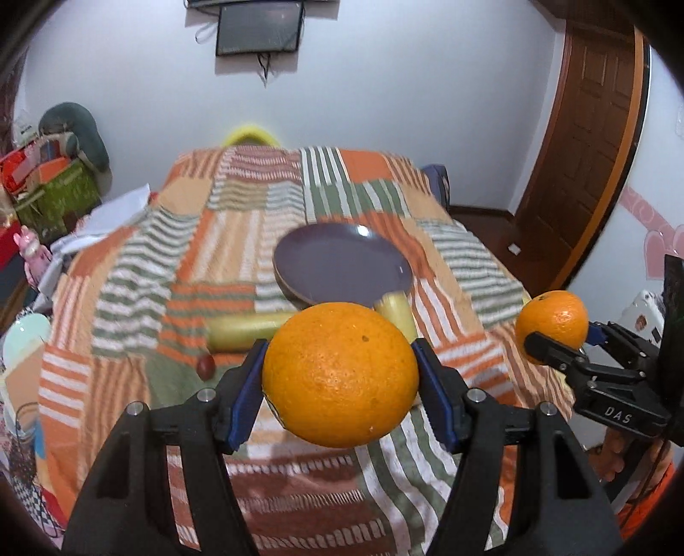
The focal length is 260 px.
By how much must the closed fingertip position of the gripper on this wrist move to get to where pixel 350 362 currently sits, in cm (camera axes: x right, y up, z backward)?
(0.3, 0.6, 4.6)

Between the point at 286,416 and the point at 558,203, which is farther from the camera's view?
the point at 558,203

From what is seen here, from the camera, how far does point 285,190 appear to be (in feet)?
1.692

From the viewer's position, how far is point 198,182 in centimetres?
47.4

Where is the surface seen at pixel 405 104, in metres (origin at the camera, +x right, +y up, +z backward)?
(0.357, 0.968, -1.236)

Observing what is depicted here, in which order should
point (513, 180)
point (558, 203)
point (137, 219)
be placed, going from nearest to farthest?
point (137, 219), point (558, 203), point (513, 180)

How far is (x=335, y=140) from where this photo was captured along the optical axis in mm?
1323

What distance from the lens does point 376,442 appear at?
0.195m

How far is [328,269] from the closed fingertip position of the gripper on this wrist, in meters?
0.235

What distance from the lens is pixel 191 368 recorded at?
8.83 inches

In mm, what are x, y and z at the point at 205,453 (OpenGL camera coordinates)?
(-35, -45, -49)

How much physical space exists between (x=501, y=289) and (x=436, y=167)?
4.109ft

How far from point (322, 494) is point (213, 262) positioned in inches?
12.15

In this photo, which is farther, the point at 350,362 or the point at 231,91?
the point at 231,91

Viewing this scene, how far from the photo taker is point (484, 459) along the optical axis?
0.047 m

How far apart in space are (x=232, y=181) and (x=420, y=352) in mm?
528

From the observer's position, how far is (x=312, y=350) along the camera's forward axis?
0.088 m

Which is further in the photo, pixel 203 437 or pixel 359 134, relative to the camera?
pixel 359 134

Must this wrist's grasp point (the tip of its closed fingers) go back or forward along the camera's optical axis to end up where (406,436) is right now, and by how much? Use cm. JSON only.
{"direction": "forward", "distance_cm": 7.2}

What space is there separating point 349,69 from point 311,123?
37.0 centimetres

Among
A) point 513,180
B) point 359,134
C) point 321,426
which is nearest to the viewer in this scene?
point 321,426

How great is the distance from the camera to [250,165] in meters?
0.556

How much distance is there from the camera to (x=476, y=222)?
1849 mm

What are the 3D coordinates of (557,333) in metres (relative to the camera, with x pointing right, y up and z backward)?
(0.149, -0.040, -0.134)

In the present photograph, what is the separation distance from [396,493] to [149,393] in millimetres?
236

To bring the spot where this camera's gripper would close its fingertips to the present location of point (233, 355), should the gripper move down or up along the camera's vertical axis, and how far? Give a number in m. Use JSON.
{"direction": "down", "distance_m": 0.047}

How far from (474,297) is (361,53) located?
1333mm
